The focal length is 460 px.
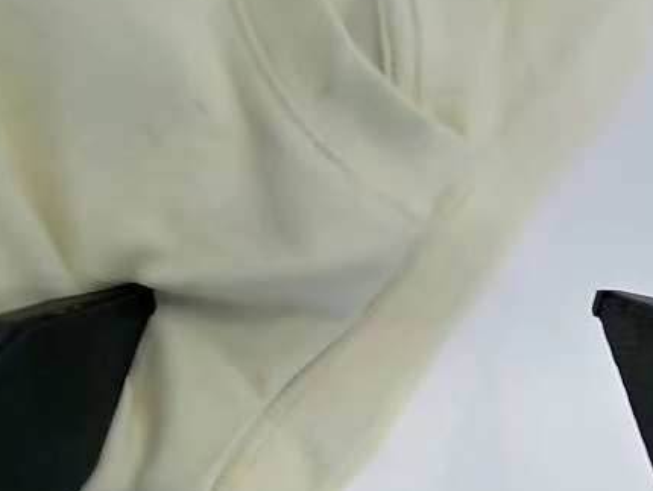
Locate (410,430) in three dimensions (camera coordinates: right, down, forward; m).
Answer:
(0.023, 0.051, 0.122)

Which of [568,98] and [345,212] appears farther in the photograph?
[568,98]

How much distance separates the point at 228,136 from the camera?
99 millimetres

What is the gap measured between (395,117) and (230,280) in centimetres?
5.2

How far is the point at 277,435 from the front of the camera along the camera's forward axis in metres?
0.10

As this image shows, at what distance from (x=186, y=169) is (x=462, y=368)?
90 millimetres

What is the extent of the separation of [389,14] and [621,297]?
0.279 ft

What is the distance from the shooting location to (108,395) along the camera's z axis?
0.282 feet

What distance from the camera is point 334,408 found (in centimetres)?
10.7

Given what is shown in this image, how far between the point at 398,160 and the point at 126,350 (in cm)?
6.9

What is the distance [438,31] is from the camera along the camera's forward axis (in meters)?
0.12

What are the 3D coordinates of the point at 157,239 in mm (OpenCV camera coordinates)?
(-33, -1, 95)

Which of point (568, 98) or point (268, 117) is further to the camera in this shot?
point (568, 98)

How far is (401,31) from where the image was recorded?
0.377 feet

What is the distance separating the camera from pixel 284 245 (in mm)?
98

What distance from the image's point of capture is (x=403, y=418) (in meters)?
0.12

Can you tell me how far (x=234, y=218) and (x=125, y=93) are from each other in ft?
0.10

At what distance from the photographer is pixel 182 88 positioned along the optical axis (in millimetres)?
97

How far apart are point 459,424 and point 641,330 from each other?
6.2 centimetres

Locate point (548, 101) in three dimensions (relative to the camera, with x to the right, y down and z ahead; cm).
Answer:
(6.8, -4.4, 13.7)
